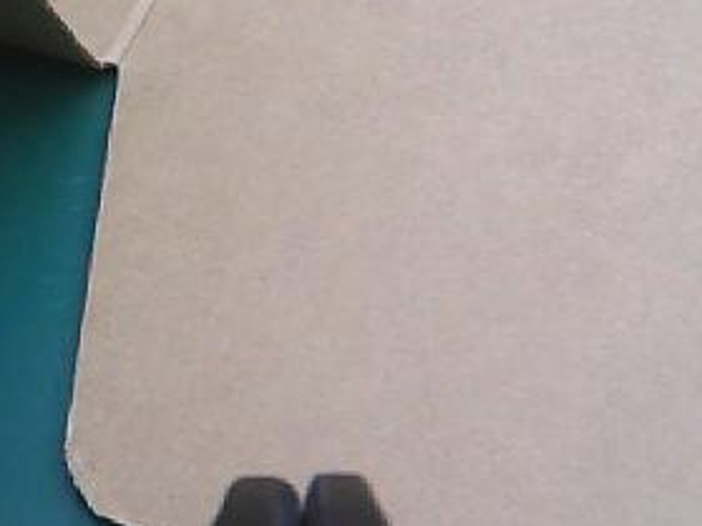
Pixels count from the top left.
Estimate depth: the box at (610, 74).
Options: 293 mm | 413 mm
293 mm
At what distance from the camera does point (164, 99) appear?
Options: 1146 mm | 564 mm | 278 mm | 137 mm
278 mm
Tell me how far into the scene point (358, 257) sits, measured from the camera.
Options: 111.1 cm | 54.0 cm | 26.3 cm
26.3 cm
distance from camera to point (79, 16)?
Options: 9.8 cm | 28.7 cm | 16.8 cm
28.7 cm
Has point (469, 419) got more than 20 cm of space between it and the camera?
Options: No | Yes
Yes
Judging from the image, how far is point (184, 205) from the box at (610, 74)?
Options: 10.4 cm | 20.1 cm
10.4 cm
